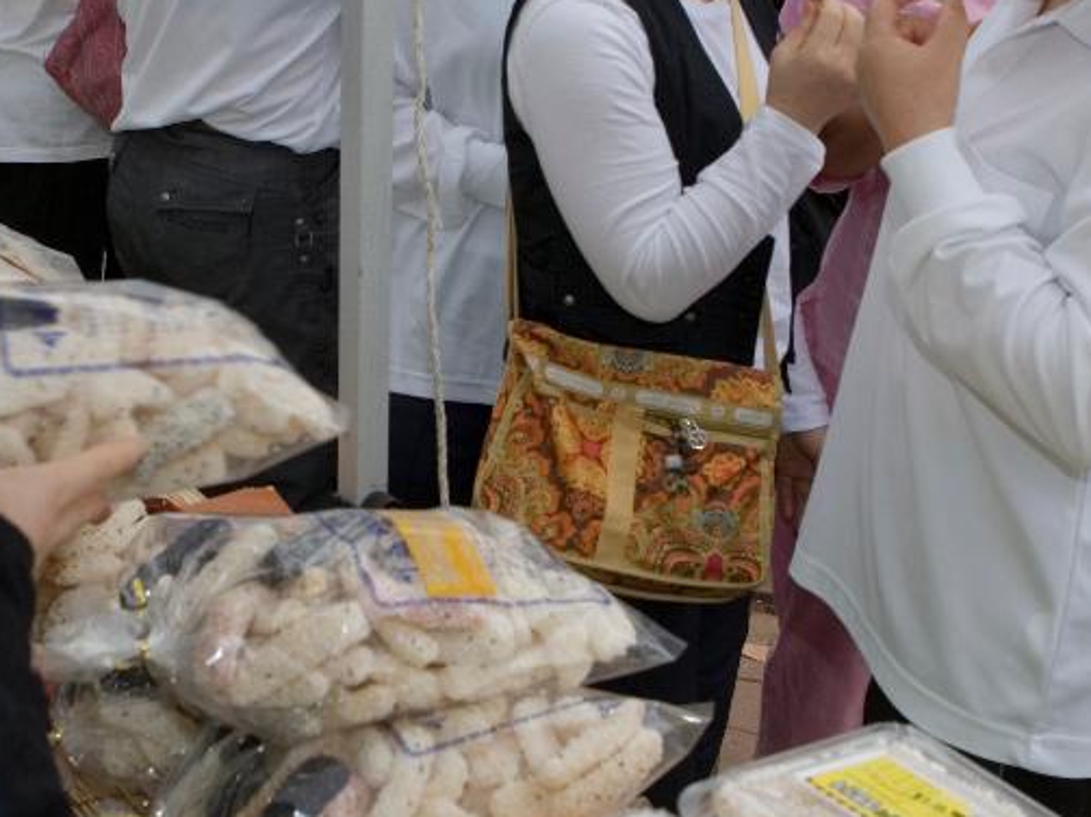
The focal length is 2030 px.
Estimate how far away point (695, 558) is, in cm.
171.9
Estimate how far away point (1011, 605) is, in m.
1.450
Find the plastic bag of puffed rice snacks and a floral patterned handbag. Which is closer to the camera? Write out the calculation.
Plastic bag of puffed rice snacks: at (361, 620), depth: about 123.8 cm
Floral patterned handbag: at (638, 449), depth: about 171.3 cm
Compare the depths: 123.8 < 171.3
Closer: plastic bag of puffed rice snacks
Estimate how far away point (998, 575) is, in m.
1.460
